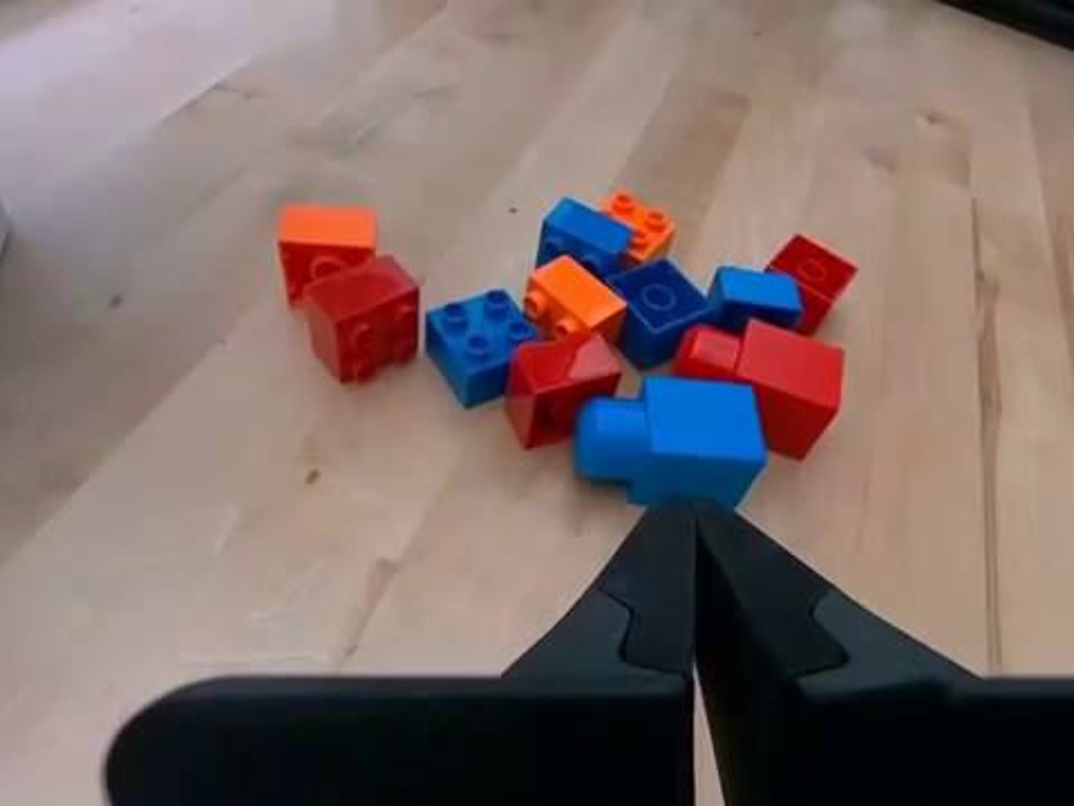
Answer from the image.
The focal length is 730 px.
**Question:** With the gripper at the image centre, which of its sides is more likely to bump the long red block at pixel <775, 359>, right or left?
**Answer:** Right

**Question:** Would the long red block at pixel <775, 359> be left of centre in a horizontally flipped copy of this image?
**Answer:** Yes

